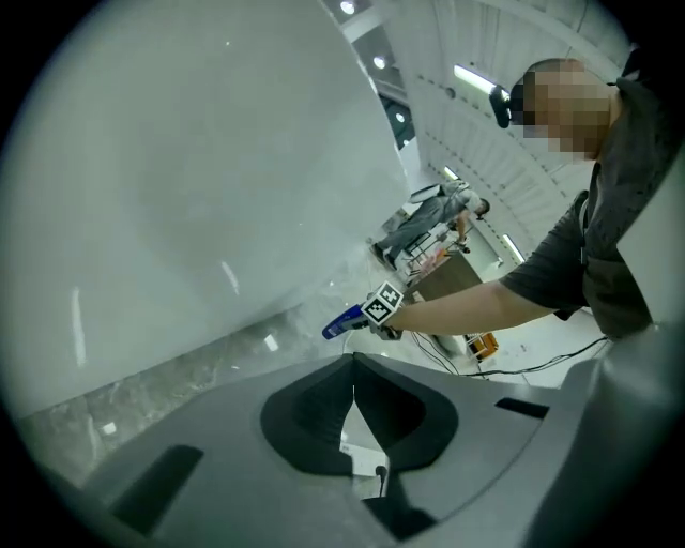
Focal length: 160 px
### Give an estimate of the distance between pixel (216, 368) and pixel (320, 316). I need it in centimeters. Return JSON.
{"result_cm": 47.3}

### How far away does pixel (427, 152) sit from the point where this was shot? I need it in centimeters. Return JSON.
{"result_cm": 420.2}

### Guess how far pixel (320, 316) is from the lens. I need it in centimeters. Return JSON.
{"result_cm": 74.6}

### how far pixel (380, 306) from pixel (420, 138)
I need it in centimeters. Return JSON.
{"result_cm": 555.6}

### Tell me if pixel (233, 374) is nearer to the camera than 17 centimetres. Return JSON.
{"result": false}

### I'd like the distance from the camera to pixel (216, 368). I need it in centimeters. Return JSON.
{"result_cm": 35.5}

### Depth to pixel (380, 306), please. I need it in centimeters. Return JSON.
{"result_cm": 41.0}

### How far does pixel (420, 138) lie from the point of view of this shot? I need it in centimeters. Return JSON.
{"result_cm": 361.6}

